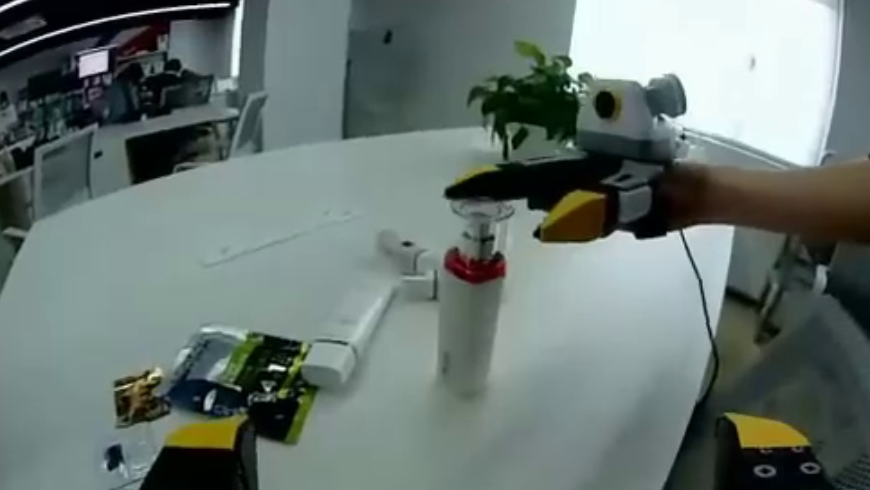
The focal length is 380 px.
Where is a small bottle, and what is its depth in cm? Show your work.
Pixel: (471, 285)
Edge pixels: (437, 291), (500, 301)
Apparent size = √((500 − 437)² + (301 − 291)²) = 64 px
Physical size ≈ 4.7 cm
Distance from the camera = focal length × physical size / apparent size = 380 × 4.7 / 64 = 27.9 cm
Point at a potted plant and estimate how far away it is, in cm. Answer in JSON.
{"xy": [543, 98], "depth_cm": 94.0}
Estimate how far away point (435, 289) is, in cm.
43.9
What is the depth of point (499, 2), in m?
2.48
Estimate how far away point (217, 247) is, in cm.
47.5
